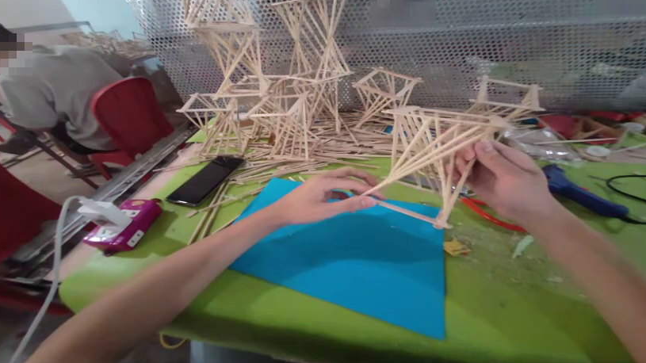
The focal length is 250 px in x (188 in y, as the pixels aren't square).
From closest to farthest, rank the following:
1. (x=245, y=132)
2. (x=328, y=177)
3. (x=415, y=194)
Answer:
1. (x=328, y=177)
2. (x=415, y=194)
3. (x=245, y=132)

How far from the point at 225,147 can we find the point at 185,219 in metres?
0.232

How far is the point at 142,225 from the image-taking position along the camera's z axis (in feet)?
1.231

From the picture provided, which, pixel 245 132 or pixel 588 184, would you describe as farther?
pixel 245 132

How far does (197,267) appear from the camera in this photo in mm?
280

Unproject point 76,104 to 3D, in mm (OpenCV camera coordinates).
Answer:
(-1113, -461, 1015)

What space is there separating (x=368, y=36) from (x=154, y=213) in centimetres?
116.6

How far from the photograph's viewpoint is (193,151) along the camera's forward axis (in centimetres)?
55.8

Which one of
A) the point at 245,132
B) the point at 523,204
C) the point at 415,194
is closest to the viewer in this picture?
the point at 523,204

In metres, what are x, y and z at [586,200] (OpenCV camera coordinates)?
(0.392, 0.036, 0.405)

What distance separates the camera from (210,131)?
0.516 meters

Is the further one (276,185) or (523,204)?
(276,185)

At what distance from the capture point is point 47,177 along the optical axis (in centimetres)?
174.2

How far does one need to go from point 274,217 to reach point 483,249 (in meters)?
0.281

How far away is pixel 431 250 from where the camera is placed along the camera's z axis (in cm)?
35.4

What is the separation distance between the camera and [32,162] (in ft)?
5.925

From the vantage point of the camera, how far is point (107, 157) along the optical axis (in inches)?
52.24

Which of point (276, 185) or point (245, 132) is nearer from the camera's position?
point (276, 185)

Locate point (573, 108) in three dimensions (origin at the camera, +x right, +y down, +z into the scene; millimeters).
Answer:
(615, -240, 636)

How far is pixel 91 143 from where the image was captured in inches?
45.33

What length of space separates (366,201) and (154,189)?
415 millimetres

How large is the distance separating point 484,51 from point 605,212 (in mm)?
860

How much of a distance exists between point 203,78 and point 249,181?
1.343 feet
